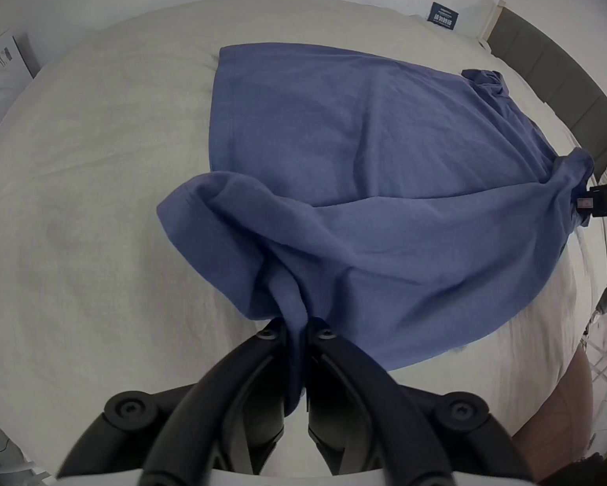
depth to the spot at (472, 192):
185 millimetres.
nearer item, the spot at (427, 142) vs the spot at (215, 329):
The spot at (215, 329).
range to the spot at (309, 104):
184 millimetres.
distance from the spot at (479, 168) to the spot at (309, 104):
202 millimetres.
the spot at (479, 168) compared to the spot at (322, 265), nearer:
The spot at (322, 265).
